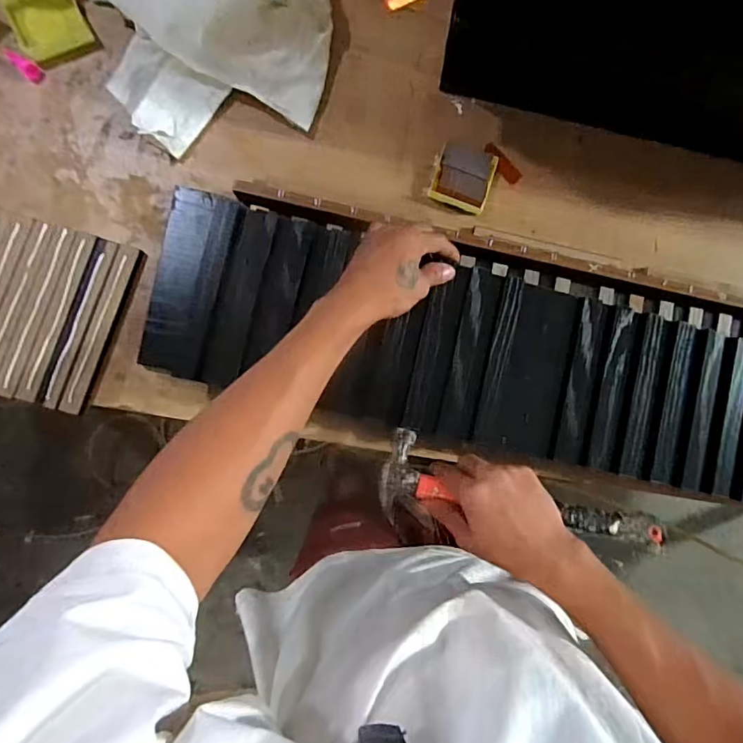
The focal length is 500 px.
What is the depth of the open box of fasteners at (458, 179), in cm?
54.9
